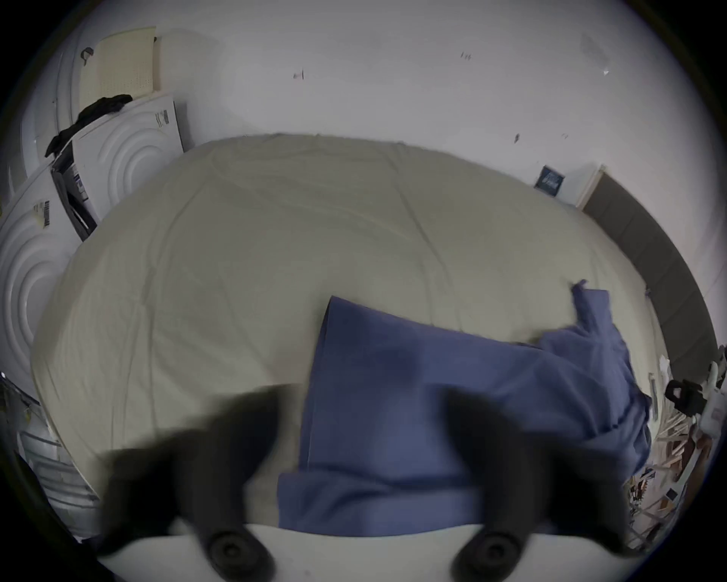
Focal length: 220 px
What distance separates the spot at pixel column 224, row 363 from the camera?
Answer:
The depth is 15.6 centimeters.
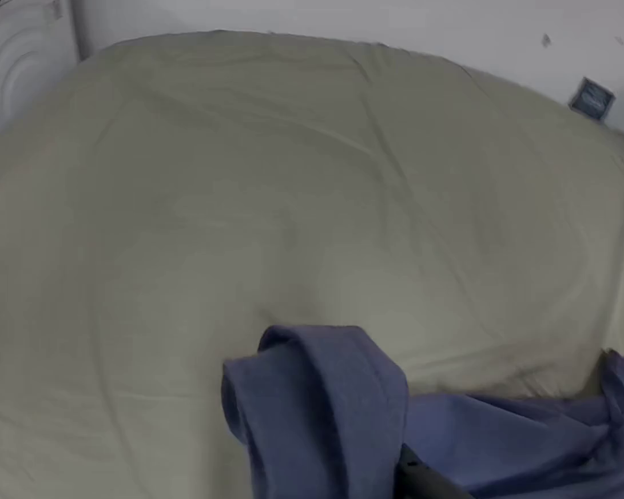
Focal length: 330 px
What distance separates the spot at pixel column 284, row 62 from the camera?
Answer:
The depth is 63.4 centimeters.
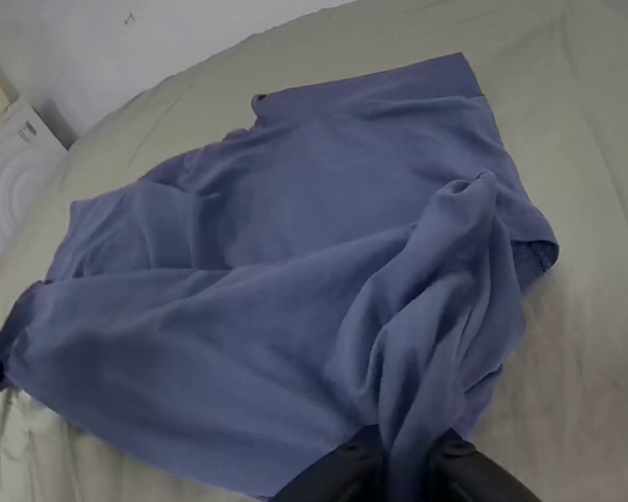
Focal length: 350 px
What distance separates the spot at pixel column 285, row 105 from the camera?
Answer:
The depth is 34.2 centimeters.
